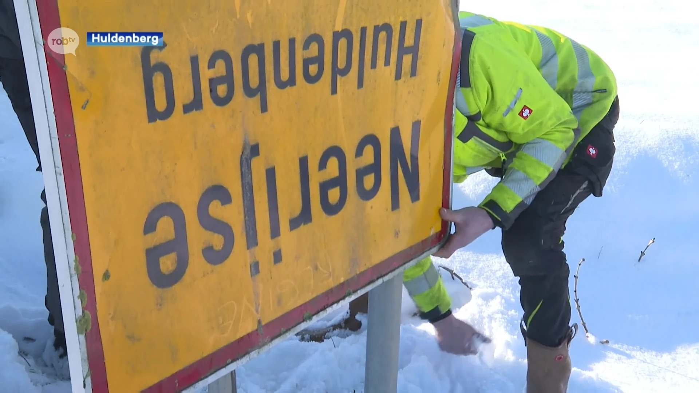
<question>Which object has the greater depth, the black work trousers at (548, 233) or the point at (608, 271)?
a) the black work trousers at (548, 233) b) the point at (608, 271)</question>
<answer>b) the point at (608, 271)</answer>
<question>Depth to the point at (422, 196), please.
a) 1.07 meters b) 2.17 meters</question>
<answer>b) 2.17 meters</answer>
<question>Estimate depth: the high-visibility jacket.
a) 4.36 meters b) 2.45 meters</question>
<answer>b) 2.45 meters</answer>
